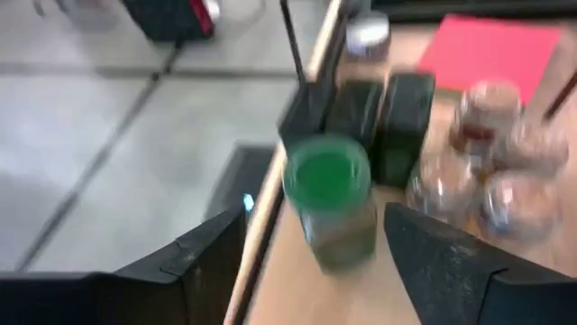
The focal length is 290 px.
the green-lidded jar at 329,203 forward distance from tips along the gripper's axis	2.1cm
